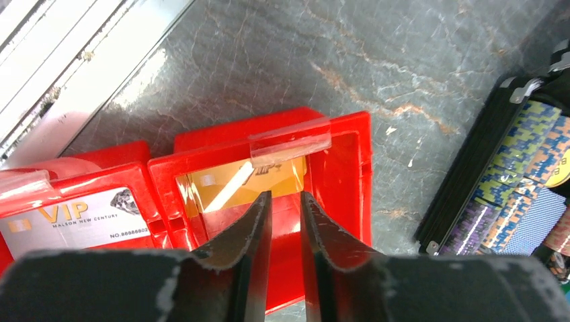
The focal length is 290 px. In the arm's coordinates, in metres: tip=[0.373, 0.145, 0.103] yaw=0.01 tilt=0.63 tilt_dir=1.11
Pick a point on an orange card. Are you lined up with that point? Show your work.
Orange card: at (228, 184)
Spot straight below the gripper: (250, 150)
Error right in the image ≈ -0.020 m
Error up in the image ≈ -0.021 m
Image right, in the arm's axes = (cos(yaw), sin(yaw)) = (cos(0.01), sin(0.01)) = (1.000, 0.010)
Image up, in the arm's axes = (-sin(yaw), cos(yaw)) = (-0.010, 1.000)
Move = error right × image right + error up × image up = -0.020 × (1.000, 0.010) + (-0.021) × (-0.010, 1.000) = (-0.020, -0.021) m
New position = tip + move = (0.373, 0.145) + (-0.020, -0.021) = (0.353, 0.124) m
Length of the move = √((-0.020)² + (-0.021)²) = 0.029 m
Lined up (within 0.02 m)? 0.029 ≥ 0.02, so no
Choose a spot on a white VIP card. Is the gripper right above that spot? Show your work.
White VIP card: at (74, 218)
Spot straight below the gripper: (250, 150)
Error right in the image ≈ -0.124 m
Error up in the image ≈ -0.033 m
Image right, in the arm's axes = (cos(yaw), sin(yaw)) = (cos(0.01), sin(0.01)) = (1.000, 0.010)
Image up, in the arm's axes = (-sin(yaw), cos(yaw)) = (-0.010, 1.000)
Move = error right × image right + error up × image up = -0.124 × (1.000, 0.010) + (-0.033) × (-0.010, 1.000) = (-0.124, -0.034) m
New position = tip + move = (0.373, 0.145) + (-0.124, -0.034) = (0.249, 0.111) m
Length of the move = √((-0.124)² + (-0.034)²) = 0.129 m
Lined up (within 0.02 m)? 0.129 ≥ 0.02, so no
